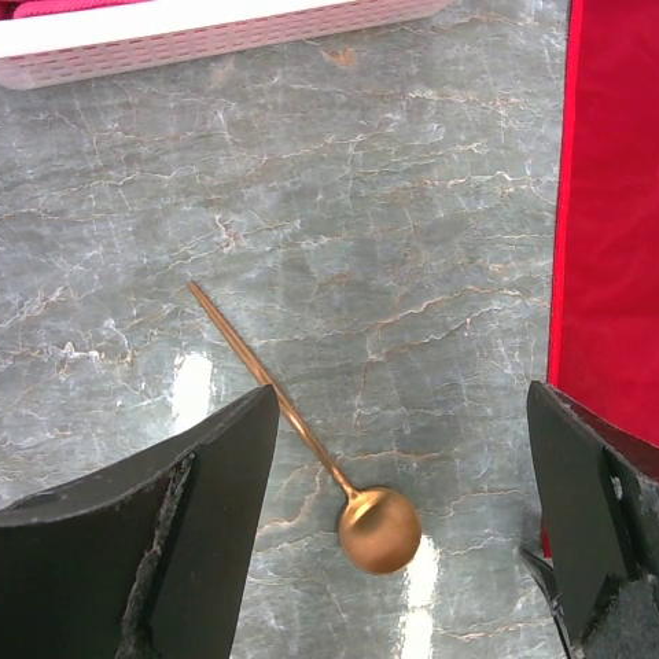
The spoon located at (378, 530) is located 20.0 cm from the end effector's fingertips.
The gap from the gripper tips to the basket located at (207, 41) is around 25.6 cm.
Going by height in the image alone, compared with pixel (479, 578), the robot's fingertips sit higher.
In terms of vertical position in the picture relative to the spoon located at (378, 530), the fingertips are further up.
